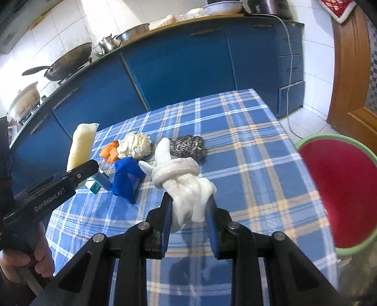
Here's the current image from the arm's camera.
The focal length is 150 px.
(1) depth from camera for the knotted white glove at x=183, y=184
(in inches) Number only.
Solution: 4.4
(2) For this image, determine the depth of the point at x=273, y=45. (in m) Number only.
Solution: 0.643
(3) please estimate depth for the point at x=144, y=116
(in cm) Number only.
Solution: 43.6
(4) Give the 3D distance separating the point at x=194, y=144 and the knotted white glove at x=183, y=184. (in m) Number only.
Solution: 0.116
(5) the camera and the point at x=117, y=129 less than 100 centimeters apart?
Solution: Yes.
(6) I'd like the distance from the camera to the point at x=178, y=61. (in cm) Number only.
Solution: 56.2
